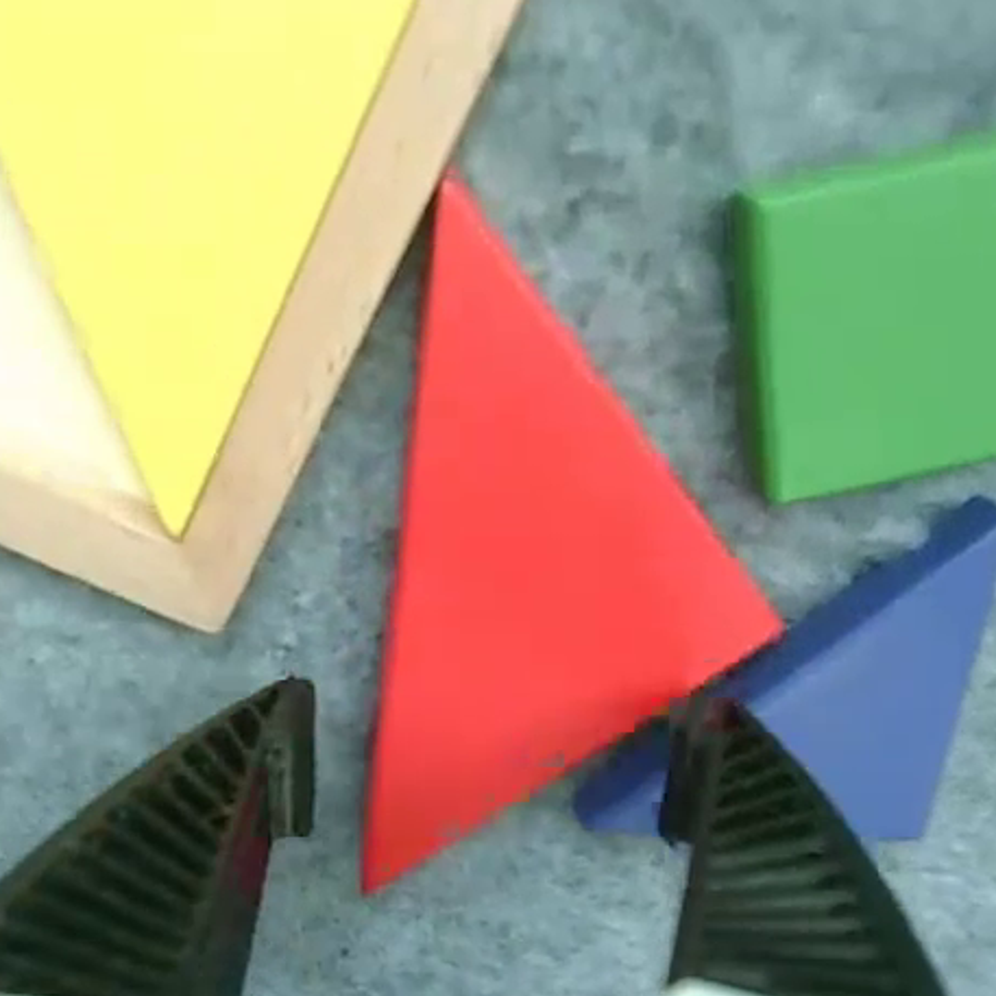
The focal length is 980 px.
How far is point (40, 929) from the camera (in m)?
0.08
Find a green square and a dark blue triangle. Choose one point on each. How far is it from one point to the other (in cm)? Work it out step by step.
Green square: pixel (901, 306), depth ≈ 10.5 cm
Dark blue triangle: pixel (859, 698), depth ≈ 12.3 cm
Offset in the image plane ≈ 4.5 cm
Depth offset = 12.3 - 10.5 = 1.8 cm
Distance = √(offset in the image plane² + depth offset²) = √(4.5² + 1.8²) = 4.8 cm
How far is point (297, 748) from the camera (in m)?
0.11
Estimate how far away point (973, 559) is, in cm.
11.6
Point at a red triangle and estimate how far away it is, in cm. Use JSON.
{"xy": [532, 565], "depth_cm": 11.8}
